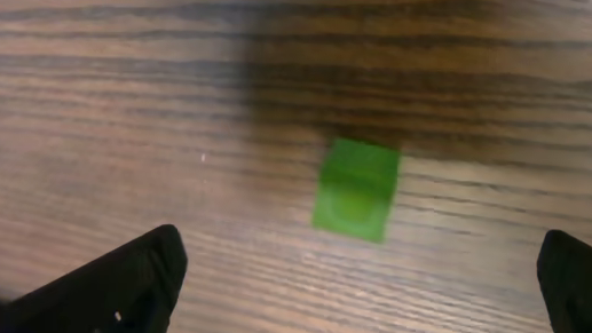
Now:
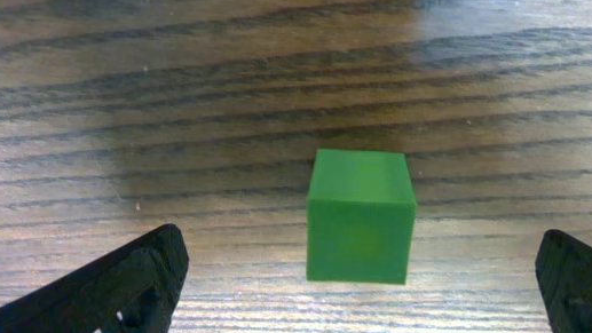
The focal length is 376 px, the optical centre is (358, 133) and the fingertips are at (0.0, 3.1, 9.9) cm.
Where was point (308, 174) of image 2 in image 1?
[325, 154]
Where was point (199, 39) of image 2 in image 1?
[267, 46]
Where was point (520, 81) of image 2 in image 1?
[496, 112]
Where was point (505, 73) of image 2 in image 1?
[484, 104]
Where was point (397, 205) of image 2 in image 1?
[382, 194]
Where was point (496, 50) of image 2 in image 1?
[479, 87]
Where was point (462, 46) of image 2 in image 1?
[454, 79]
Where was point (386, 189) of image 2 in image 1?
[377, 180]
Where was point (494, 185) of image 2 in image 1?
[473, 190]
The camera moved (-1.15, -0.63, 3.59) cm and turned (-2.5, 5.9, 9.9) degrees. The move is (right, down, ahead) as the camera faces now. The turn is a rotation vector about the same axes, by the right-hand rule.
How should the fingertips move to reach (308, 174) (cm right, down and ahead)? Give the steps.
Match in image 1: (325, 154)
Lens distortion: small
Corrected for the turn = (325, 154) rotated by (2.5, -5.9, -9.9) degrees = (289, 147)
Parallax in y = 147 - 174 = -27 px
Pixels from centre = 147 - 133 = 14 px
Depth = (focal length · move down - pixels from centre · move ahead) / parallax = (376 · (-0.63) - 14 · 3.59) / (-27) = (-236.88 - 50.26) / (-27) = -287.14 / (-27) = 10.6 cm
Right of the camera = (x - centre x) · depth / focal length = (308 - 358) · 10.6 / 376 = -1.4 cm
Down from the camera = (y - centre y) · depth / focal length = (174 - 133) · 10.6 / 376 = 1.2 cm
From the fingertips = (right, down, depth) - fingertips = (-1.4, 1.2, 10.6) - (0.0, 3.1, 9.9) = (-1.4, -1.9, 0.7) cm
Would closing now pinch that exact spot? maybe
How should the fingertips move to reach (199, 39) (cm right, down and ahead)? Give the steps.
Match in image 1: (267, 46)
Lens distortion: small
Corrected for the turn = (267, 46) rotated by (2.5, -5.9, -9.9) degrees = (208, 47)
Parallax in x = 208 - 199 = 9 px, too small to triangulate
Depth ≈ 9.8 cm
Right of the camera = (x - centre x) · depth / focal length = (199 - 358) · 9.8 / 376 = -4.1 cm
Down from the camera = (y - centre y) · depth / focal length = (39 - 133) · 9.8 / 376 = -2.5 cm
From the fingertips = (right, down, depth) - fingertips = (-4.1, -2.5, 9.8) - (0.0, 3.1, 9.9) = (-4.1, -5.6, -0.1) cm
Would closing now pinch that exact spot? no
